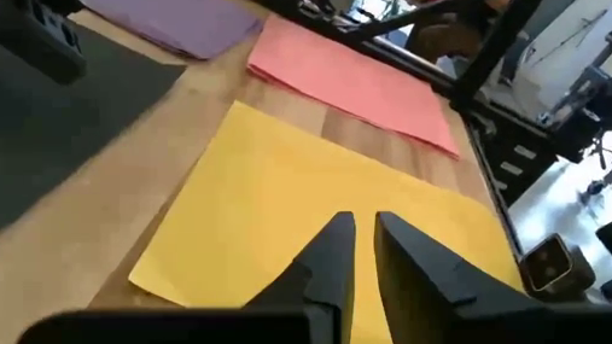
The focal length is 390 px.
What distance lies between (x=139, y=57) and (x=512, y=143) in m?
0.659

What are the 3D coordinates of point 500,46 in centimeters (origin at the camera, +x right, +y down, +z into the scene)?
(33.6, -21.7, 64.6)

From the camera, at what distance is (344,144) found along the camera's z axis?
1.409 ft

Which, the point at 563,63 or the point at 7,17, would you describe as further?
the point at 563,63

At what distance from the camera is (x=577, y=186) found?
2.946 m

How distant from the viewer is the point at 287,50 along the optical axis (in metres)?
0.563

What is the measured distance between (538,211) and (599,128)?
1.900 m

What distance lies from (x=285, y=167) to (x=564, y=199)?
2.947m

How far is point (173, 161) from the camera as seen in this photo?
1.004 feet

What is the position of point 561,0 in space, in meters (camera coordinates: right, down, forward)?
(1.659, -1.111, 2.372)

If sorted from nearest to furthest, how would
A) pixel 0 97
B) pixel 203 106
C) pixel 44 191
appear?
1. pixel 44 191
2. pixel 0 97
3. pixel 203 106

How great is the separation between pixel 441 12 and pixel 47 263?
2.164ft

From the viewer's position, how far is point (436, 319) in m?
0.062

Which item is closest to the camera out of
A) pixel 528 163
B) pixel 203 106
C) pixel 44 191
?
pixel 44 191

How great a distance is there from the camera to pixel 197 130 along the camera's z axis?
345 mm

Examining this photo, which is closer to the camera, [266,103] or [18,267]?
[18,267]

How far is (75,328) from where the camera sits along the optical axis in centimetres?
3.7

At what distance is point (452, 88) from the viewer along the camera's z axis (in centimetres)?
70.3

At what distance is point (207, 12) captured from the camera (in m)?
0.546

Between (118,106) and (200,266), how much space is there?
16.4cm

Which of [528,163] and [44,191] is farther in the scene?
[528,163]

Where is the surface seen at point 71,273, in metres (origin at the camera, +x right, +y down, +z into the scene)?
(-0.122, 0.053, 0.213)

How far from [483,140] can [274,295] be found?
2.511 ft
